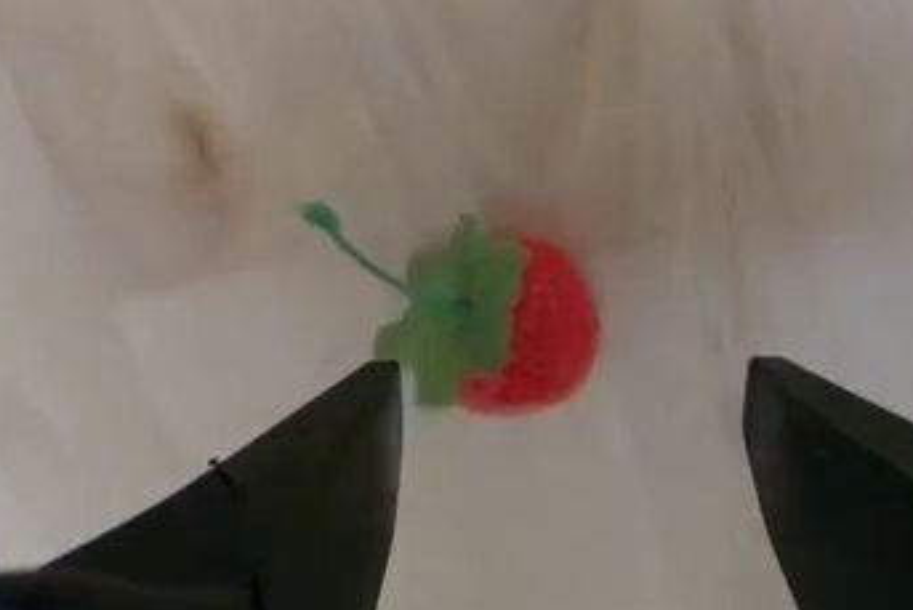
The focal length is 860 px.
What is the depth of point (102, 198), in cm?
13.8
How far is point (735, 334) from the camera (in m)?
0.14
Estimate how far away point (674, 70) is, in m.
0.12
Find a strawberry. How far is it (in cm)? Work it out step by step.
Location: (493, 334)
Opposite edges: (438, 406), (454, 229)
Size in the image = √((454 − 438)² + (406 − 229)²) = 178 px
Real size ≈ 2.8 cm
Distance = focal length × real size ÷ size in the image = 860 × 2.8 ÷ 178 = 13.5 cm
